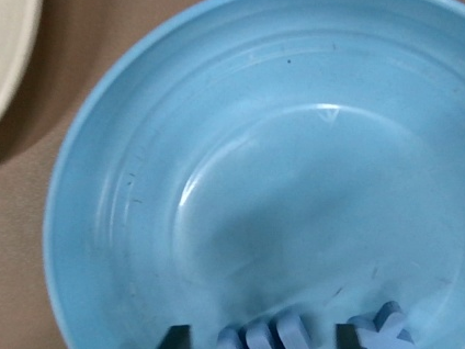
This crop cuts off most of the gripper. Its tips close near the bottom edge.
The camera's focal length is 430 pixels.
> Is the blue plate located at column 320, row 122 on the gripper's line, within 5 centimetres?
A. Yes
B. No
B. No
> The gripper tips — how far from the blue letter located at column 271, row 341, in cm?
1.2 centimetres
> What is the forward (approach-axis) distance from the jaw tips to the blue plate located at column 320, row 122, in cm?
0.5 centimetres
